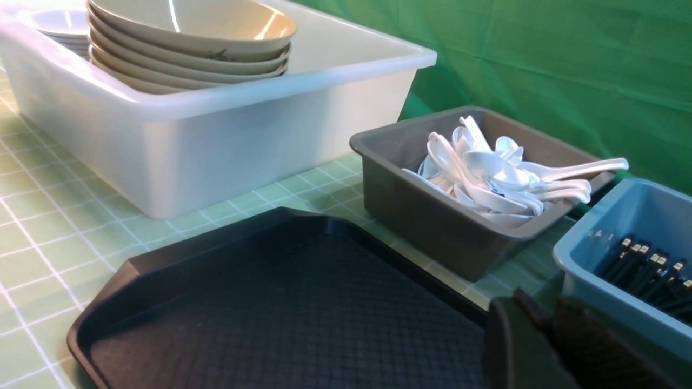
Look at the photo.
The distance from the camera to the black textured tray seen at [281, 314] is 0.42m.
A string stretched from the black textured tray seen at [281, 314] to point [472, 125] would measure 0.33m.
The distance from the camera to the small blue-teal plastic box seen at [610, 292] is 0.40m.
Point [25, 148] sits 0.59m from the camera.
